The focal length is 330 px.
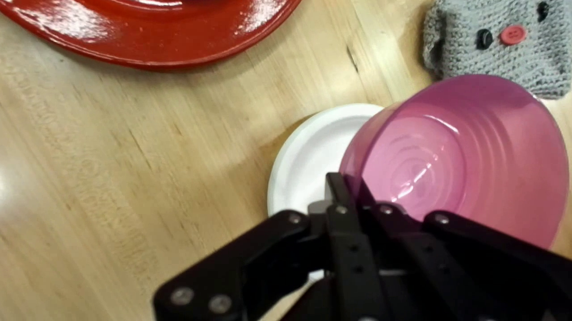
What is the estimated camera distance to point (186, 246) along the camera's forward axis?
253mm

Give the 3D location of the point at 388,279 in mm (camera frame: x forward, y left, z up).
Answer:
(93, -29, -34)

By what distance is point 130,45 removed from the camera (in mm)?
219

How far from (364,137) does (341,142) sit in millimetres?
99

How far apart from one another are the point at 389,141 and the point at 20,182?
0.24 meters

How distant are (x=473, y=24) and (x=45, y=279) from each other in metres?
0.39

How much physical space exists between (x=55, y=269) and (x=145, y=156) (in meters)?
0.10

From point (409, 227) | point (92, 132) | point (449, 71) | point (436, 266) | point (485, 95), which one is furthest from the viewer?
point (449, 71)

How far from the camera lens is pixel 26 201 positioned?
0.22 meters

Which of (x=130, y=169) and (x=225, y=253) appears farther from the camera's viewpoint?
(x=130, y=169)

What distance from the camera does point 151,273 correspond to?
24.7 centimetres

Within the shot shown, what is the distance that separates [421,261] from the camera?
9.0 centimetres

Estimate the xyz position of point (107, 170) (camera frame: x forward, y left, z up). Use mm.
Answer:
(236, 129, -7)

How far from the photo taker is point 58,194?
228mm

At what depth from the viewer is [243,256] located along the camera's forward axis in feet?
0.32

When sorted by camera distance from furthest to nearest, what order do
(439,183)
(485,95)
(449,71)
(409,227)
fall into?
(449,71)
(439,183)
(485,95)
(409,227)

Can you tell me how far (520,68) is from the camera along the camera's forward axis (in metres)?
0.29

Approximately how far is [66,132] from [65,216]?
59 millimetres

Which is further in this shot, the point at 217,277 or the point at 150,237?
the point at 150,237

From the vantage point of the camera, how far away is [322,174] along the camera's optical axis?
0.855 ft

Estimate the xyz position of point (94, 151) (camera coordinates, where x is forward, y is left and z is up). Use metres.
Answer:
(0.233, 0.137, 0.007)

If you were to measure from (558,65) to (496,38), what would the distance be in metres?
0.06

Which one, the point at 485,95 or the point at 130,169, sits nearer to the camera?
the point at 485,95
